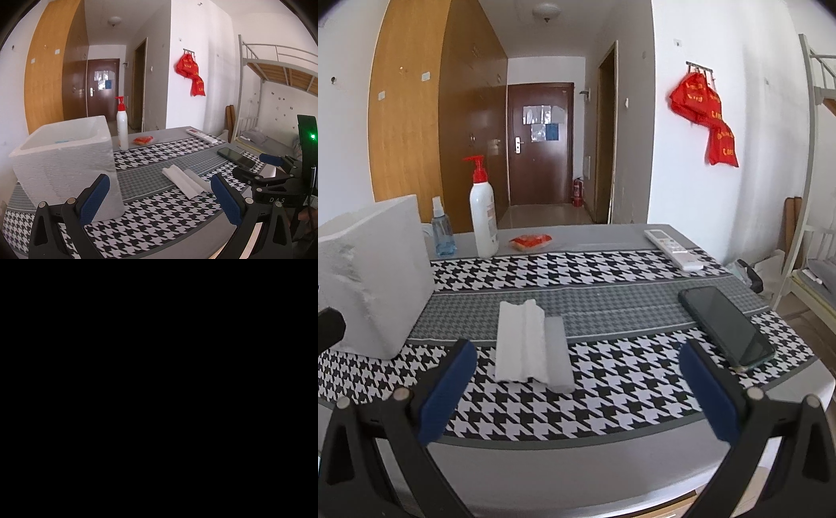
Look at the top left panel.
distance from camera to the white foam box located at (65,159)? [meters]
The depth is 0.114 meters.
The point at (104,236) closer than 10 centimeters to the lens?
no
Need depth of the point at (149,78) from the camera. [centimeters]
Estimated at 179.9 centimeters.
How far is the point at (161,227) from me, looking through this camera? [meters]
It's about 0.178 meters away.
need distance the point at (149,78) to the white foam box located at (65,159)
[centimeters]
It comes to 195.7 centimeters.
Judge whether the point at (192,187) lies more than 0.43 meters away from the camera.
no
